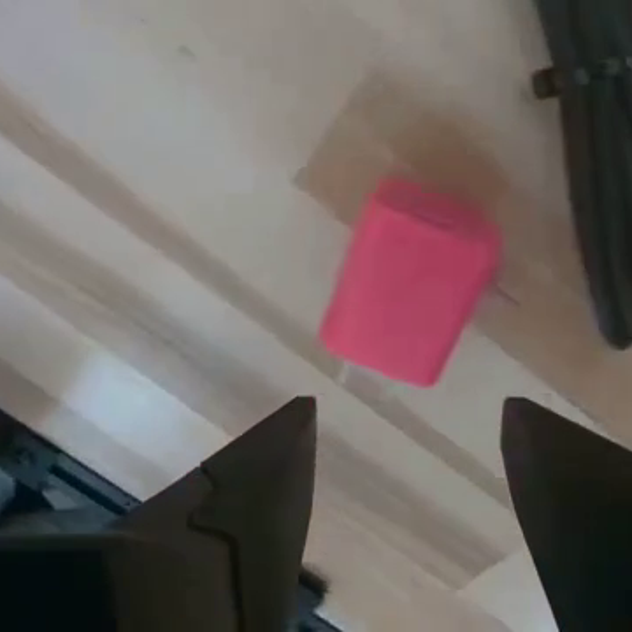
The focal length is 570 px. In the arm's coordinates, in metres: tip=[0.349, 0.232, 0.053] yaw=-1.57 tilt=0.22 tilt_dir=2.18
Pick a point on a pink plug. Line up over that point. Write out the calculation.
Pink plug: pixel (409, 280)
Going straight down, the gripper lands at: (425, 341)
Error right in the picture ≈ -0.005 m
Error up in the picture ≈ 0.015 m
Picture right, in the arm's axes = (cos(yaw), sin(yaw)) = (cos(-1.57), sin(-1.57)) = (0.001, -1.000)
Picture up, in the arm's axes = (-sin(yaw), cos(yaw)) = (1.000, 0.001)
Move = error right × picture right + error up × picture up = -0.005 × (0.001, -1.000) + 0.015 × (1.000, 0.001) = (0.015, 0.005) m
New position = tip + move = (0.349, 0.232) + (0.015, 0.005) = (0.364, 0.237) m
Distance to move = √(0.015² + 0.005²) = 0.016 m
Lined up before the move (within 0.02 m)? 0.016 < 0.02, so yes
